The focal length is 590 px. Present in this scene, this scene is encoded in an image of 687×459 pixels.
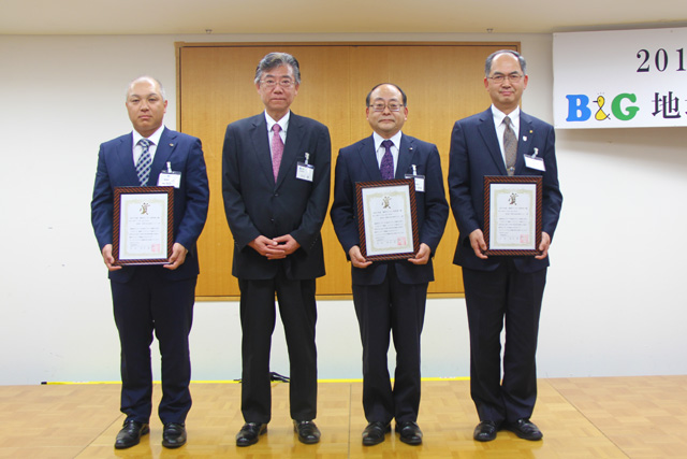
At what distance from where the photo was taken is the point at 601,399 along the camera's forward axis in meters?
3.53

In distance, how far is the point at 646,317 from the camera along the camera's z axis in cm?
440

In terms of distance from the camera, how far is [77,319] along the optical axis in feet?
14.4

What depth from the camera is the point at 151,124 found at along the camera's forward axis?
2.87 m

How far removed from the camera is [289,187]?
2.80 m

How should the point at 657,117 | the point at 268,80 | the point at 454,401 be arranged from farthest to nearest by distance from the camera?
the point at 657,117 → the point at 454,401 → the point at 268,80

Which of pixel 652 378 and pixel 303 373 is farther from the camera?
pixel 652 378

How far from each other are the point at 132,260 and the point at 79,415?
4.06 ft

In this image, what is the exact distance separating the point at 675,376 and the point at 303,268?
293 centimetres

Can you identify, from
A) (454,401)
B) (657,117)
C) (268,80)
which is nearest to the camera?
(268,80)

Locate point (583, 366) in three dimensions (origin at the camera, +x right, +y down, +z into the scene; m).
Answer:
(1.80, 1.02, 4.40)

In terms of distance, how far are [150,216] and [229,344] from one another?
185 centimetres

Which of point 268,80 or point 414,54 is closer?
point 268,80

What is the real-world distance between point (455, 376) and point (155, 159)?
8.99 ft

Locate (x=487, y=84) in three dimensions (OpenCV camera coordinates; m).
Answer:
(0.71, -0.72, 2.90)

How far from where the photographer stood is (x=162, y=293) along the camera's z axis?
283 cm

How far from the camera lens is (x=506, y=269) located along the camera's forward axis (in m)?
2.85

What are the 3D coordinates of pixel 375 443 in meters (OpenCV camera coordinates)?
(0.15, 1.01, 2.77)

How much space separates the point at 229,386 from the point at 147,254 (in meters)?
1.51

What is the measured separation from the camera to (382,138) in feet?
9.48

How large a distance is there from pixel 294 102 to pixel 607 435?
295 cm

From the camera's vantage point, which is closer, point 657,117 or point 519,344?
point 519,344

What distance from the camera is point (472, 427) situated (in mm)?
3059
